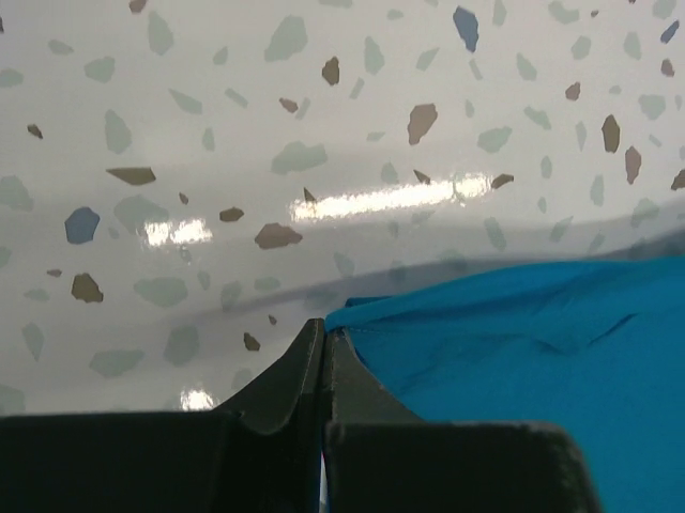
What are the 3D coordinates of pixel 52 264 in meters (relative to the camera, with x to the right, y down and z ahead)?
(-0.122, 0.002, 0.170)

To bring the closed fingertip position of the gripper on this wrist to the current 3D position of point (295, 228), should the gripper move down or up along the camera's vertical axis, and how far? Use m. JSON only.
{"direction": "up", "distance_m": 0.039}

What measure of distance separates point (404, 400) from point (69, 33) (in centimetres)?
22.0

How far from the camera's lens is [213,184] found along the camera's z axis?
0.183 metres

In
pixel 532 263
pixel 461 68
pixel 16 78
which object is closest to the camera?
pixel 16 78

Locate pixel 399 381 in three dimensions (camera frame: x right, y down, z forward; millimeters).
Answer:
(26, 62, 212)

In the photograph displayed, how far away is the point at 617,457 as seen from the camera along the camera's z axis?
252 mm

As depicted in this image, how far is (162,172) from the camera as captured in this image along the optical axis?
0.177 meters

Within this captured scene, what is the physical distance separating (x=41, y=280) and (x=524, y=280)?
0.225m

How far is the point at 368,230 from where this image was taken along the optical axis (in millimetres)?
202

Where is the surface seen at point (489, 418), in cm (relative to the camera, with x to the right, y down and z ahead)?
(7.7, 8.7, 22.7)

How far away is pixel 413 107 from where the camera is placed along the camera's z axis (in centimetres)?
20.2

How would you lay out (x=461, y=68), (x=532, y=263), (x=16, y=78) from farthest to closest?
(x=532, y=263)
(x=461, y=68)
(x=16, y=78)

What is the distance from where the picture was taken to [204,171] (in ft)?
0.595

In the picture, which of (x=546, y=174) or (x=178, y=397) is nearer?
(x=178, y=397)

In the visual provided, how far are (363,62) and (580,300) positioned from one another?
169 millimetres

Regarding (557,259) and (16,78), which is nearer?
(16,78)

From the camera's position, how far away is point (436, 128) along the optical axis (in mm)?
206

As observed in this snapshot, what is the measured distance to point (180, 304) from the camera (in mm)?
184

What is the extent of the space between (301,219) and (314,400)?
0.401ft

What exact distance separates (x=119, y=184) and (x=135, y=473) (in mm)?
171

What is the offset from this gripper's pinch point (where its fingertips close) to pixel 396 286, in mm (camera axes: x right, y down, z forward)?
(32, -11, 60)

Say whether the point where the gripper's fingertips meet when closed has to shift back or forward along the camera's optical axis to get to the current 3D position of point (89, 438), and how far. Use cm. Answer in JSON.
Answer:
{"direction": "back", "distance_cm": 11.6}

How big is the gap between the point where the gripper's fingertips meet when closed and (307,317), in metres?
0.052

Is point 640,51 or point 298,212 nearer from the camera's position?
point 298,212

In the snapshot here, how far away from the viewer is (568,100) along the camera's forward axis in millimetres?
224

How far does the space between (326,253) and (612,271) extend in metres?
0.162
